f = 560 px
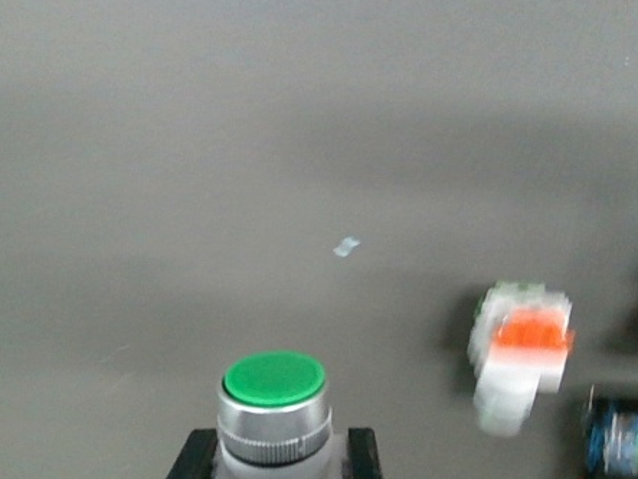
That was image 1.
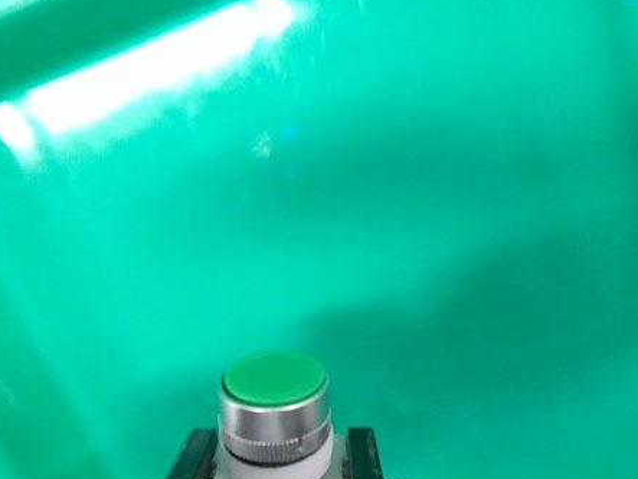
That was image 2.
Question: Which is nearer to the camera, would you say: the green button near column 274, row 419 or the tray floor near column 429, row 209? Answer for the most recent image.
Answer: green button

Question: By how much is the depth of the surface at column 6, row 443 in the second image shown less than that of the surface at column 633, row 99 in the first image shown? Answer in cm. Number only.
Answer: 5.8

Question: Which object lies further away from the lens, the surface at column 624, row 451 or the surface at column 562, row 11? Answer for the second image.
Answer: surface at column 624, row 451

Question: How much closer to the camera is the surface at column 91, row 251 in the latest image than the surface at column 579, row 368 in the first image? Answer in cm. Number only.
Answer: 10.2

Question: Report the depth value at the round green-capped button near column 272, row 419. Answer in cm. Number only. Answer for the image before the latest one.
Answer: 11.7

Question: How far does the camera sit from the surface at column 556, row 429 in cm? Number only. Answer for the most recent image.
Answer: 19.9

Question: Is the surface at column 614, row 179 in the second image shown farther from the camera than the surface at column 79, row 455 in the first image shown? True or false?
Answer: False.

